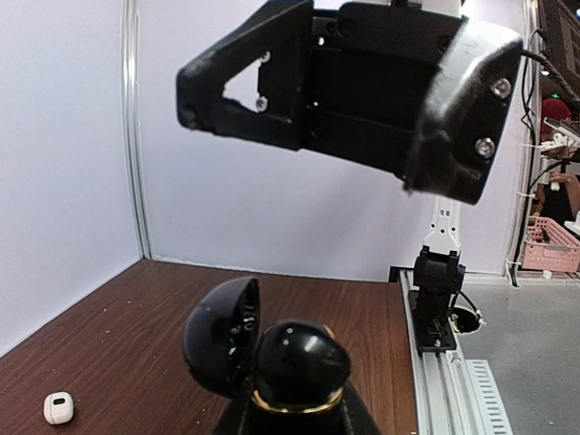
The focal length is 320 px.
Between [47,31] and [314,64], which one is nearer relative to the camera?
[314,64]

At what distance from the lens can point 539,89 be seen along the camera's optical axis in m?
0.526

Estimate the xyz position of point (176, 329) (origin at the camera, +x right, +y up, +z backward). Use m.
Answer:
(-0.210, -0.206, -0.544)

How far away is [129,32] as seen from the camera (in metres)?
0.734

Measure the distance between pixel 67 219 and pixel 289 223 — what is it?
0.541m

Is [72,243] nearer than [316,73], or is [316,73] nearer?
[316,73]

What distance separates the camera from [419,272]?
1.606ft

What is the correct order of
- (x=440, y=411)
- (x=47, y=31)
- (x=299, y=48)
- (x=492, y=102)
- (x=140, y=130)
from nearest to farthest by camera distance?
(x=492, y=102), (x=299, y=48), (x=440, y=411), (x=47, y=31), (x=140, y=130)

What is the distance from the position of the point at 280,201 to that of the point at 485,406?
609mm

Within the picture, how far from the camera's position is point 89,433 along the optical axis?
29.5 cm

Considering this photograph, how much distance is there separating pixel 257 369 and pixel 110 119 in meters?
0.882

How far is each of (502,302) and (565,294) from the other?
0.205m

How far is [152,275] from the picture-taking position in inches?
30.02

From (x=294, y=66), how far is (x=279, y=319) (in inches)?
20.77

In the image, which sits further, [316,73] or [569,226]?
[569,226]

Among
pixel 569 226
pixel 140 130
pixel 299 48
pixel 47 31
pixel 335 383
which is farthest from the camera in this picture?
pixel 569 226

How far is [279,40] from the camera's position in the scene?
0.104 m

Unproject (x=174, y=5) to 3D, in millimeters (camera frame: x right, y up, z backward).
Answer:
(-314, 578, -706)

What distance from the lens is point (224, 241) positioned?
842 mm

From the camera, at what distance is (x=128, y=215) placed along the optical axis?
2.773 ft

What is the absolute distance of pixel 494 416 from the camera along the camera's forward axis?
308 millimetres

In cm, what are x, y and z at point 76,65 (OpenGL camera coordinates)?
(-51.3, 37.1, -60.0)

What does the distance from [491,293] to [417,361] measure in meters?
0.311
